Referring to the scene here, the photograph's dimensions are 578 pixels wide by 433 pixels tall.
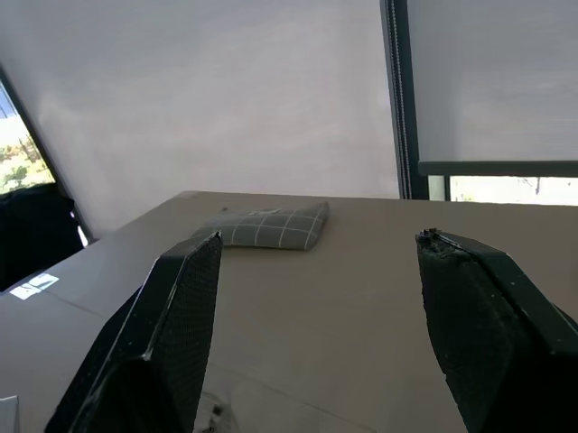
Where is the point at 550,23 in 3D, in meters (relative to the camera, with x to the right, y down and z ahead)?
(0.379, -0.277, 0.506)

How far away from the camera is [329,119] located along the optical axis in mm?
800

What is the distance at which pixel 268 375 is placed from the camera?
1.070ft

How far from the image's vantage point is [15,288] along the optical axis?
656 millimetres

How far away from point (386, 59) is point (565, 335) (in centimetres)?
71.0

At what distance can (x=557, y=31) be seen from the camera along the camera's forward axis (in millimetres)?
505

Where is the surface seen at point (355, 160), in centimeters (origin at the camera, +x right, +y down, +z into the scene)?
(16.0, -12.8, 80.7)

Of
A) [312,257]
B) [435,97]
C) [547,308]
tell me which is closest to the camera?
[547,308]

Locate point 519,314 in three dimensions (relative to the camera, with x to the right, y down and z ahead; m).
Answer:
(0.041, 0.017, 0.062)

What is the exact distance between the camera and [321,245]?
1.687ft

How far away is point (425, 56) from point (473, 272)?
660 mm

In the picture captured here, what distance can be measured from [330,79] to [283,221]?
38.2 centimetres

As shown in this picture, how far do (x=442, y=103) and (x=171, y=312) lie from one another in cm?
69.0

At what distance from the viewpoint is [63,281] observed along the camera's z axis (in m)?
0.63

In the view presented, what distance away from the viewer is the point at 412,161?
0.71 meters

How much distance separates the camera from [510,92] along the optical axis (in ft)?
1.87

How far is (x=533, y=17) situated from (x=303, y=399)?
0.60 meters

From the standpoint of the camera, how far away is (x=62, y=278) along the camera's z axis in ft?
2.12

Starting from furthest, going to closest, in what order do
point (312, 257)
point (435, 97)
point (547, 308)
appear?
1. point (435, 97)
2. point (312, 257)
3. point (547, 308)

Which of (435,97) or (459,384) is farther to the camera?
(435,97)

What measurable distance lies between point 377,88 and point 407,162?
0.16 metres

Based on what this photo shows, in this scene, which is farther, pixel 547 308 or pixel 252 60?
pixel 252 60

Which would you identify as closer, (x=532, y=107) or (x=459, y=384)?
(x=459, y=384)
